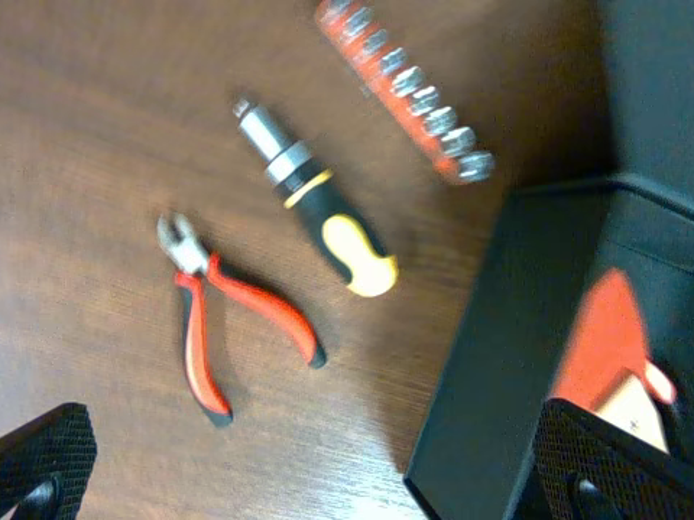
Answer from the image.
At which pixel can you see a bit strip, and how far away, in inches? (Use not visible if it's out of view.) 407,90, 9.4 inches
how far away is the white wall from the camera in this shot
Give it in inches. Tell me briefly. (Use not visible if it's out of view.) not visible
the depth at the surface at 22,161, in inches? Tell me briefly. Roughly 8.3 inches from the viewpoint.
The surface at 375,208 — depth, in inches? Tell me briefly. Around 10.2 inches.
